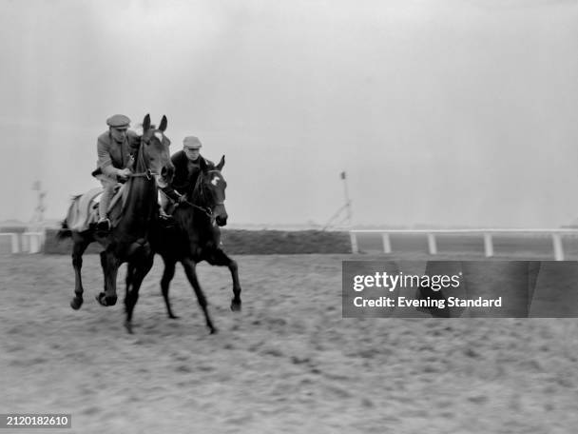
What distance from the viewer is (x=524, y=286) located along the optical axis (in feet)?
33.5

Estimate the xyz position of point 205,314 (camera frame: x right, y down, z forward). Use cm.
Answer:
(-97, 114, 894)

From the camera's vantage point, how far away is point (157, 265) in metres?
13.9

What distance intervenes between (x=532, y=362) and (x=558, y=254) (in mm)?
4522

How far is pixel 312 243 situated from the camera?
15.6 metres

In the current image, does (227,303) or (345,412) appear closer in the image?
(345,412)

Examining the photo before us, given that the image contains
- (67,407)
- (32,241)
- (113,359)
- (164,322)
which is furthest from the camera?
(32,241)

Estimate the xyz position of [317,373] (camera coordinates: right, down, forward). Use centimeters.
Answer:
(29, 158, 775)

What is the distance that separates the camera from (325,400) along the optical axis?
6.93m

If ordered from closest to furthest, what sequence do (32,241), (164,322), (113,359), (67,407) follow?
1. (67,407)
2. (113,359)
3. (164,322)
4. (32,241)

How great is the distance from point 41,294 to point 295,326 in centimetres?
404

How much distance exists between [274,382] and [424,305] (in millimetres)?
3140

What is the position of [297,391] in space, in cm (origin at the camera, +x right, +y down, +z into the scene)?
(8, 162, 714)

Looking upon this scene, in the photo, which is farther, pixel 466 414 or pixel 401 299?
pixel 401 299

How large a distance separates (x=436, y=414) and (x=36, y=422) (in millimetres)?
3309

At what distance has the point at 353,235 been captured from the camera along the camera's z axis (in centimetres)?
1601

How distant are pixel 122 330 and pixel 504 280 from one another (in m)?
5.10

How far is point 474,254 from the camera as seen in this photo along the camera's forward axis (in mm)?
14480

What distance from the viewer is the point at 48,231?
1624 centimetres

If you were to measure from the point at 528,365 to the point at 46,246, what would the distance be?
11044 millimetres

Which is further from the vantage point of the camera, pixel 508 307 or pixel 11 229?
pixel 11 229

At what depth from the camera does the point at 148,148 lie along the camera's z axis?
831cm

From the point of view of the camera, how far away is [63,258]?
1493 centimetres
